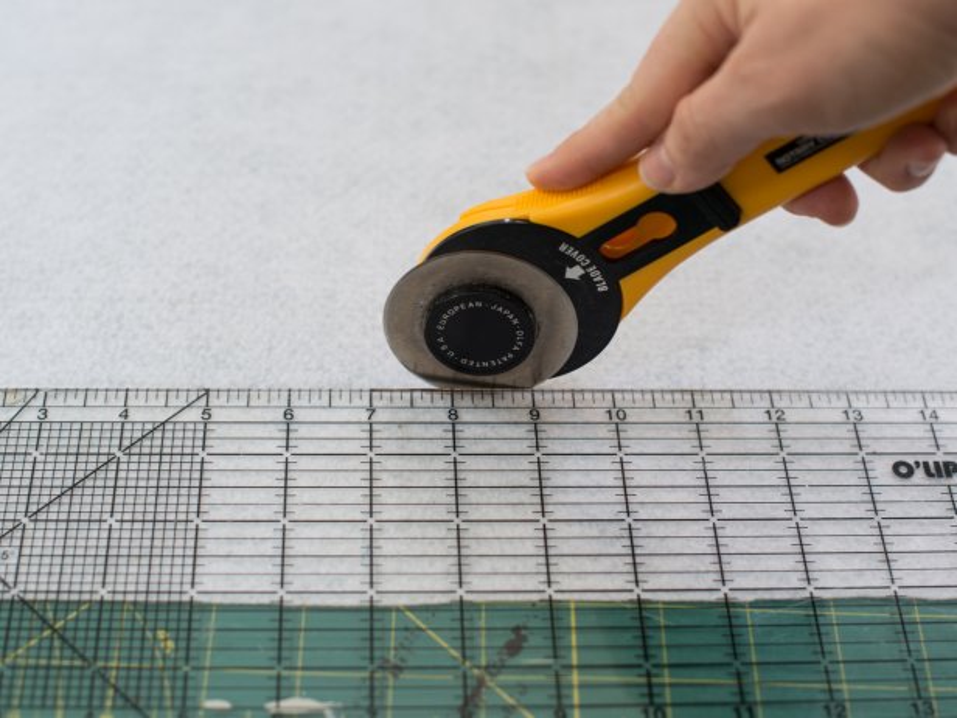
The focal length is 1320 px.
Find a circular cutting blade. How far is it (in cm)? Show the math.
Position in the image: (480, 320)
Edge pixels: (384, 314), (577, 330)
Apparent size = √((577 − 384)² + (330 − 314)²) = 194 px
Real size ≈ 6.0 cm
Distance = focal length × real size ÷ apparent size = 1320 × 6.0 ÷ 194 = 40.8 cm
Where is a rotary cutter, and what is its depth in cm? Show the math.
Position in the image: (584, 261)
Edge pixels: (393, 345), (934, 103)
Apparent size = √((934 − 393)² + (345 − 103)²) = 593 px
Real size ≈ 17.8 cm
Distance = focal length × real size ÷ apparent size = 1320 × 17.8 ÷ 593 = 39.6 cm
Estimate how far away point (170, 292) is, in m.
0.471
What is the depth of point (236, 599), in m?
0.403
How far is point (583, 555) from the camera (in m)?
0.413
